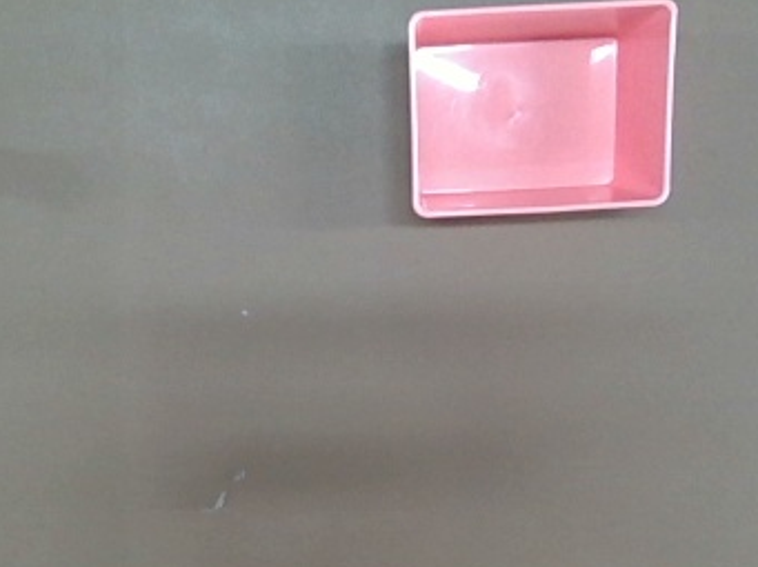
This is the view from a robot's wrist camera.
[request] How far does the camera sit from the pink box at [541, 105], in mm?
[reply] 536 mm.
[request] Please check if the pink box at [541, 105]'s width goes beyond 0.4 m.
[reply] Nope.
